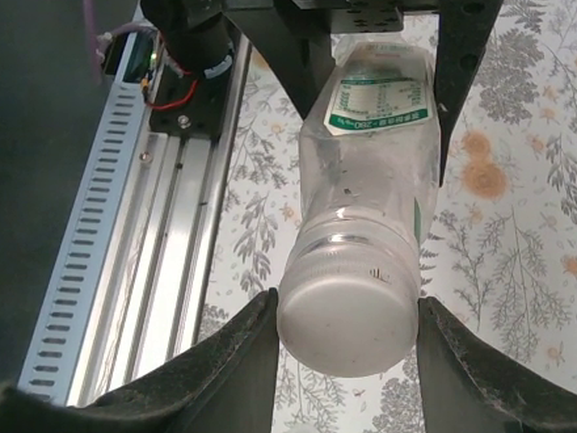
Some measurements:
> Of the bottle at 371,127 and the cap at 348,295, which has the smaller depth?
the cap
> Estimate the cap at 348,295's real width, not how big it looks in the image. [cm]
3.6 centimetres
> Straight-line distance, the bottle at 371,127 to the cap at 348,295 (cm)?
9.1 centimetres
